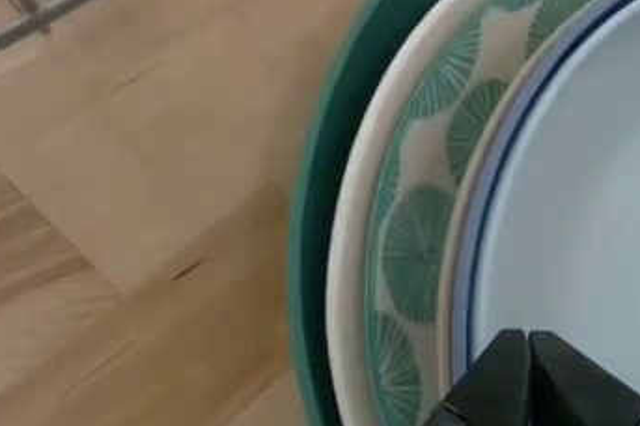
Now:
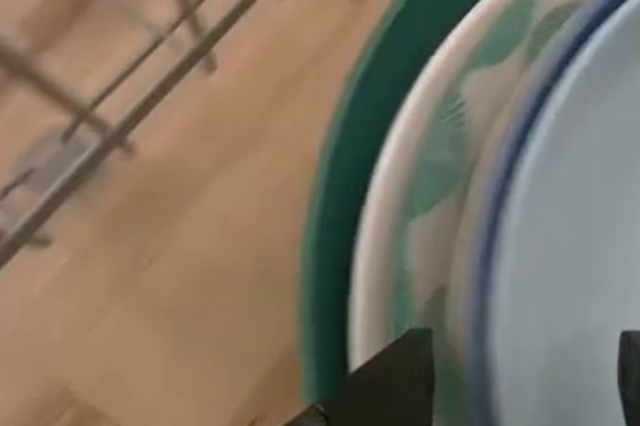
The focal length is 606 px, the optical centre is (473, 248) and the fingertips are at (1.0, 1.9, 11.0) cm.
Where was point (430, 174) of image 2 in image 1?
[438, 85]
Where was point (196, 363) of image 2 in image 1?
[153, 195]
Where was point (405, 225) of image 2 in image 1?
[407, 122]
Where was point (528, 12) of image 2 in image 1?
out of view
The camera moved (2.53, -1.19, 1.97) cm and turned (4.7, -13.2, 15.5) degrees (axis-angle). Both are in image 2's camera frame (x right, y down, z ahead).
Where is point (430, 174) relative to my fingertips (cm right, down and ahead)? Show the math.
In image 1: (438, 85)
Lens distortion: small
With the camera's turn undone = (438, 85) rotated by (-4.7, 13.2, -15.5) degrees = (541, 132)
Shift in x = 541 - 430 = 111 px
Pixels from centre = 541 - 473 = 68 px
Depth = (focal length * move right - pixels from centre * move ahead) / shift = (606 * 2.53 - 68 * 1.97) / 111 = (1533.18 - 133.96) / 111 = 1399.22 / 111 = 12.6 cm
Right of the camera = (x - centre x) * depth / focal length = (430 - 473) * 12.6 / 606 = -0.9 cm
Down from the camera = (y - centre y) * depth / focal length = (174 - 248) * 12.6 / 606 = -1.5 cm
Offset = (right, down, depth) - fingertips = (-0.9, -1.5, 12.6) - (1.0, 1.9, 11.0) = (-1.9, -3.4, 1.6) cm
Between the fingers? no
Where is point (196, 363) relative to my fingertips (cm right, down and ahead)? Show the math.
In image 1: (153, 195)
Lens distortion: small
With the camera's turn undone = (153, 195) rotated by (-4.7, 13.2, -15.5) degrees = (317, 309)
Shift in x = 317 - 196 = 121 px
Pixels from centre = 317 - 473 = -156 px
Depth = (focal length * move right - pixels from centre * move ahead) / shift = (606 * 2.53 - (-156) * 1.97) / 121 = (1533.18 - (-307.32)) / 121 = 1840.5 / 121 = 15.2 cm
Right of the camera = (x - centre x) * depth / focal length = (196 - 473) * 15.2 / 606 = -6.9 cm
Down from the camera = (y - centre y) * depth / focal length = (363 - 248) * 15.2 / 606 = 2.9 cm
Offset = (right, down, depth) - fingertips = (-6.9, 2.9, 15.2) - (1.0, 1.9, 11.0) = (-7.9, 1.0, 4.2) cm
Between the fingers? no
